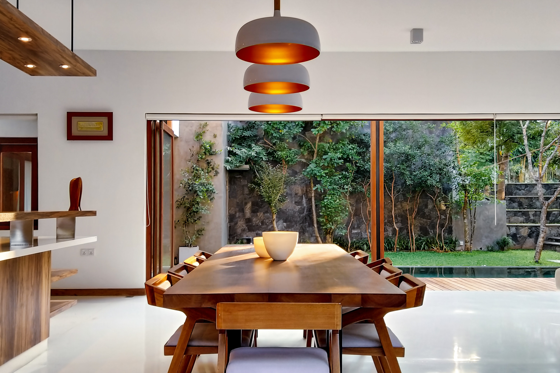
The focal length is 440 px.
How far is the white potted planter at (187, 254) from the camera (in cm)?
728.1
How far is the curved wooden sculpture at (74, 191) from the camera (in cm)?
341.2
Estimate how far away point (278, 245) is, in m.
2.654
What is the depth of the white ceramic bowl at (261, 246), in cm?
284.4
